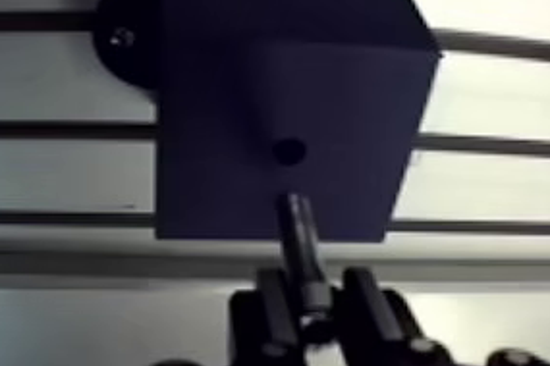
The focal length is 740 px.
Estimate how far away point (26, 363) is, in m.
0.385
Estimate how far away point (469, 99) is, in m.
0.279
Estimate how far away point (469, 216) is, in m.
0.327
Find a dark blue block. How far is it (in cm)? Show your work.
Position in the image: (298, 43)
Edge pixels: (157, 84), (429, 87)
Size in pixels = sqrt((429 - 157)^2 + (87 - 84)^2) = 272 px
True size ≈ 7.4 cm
Distance from the camera = focal length * true size / size in pixels = 740 * 7.4 / 272 = 20.1 cm
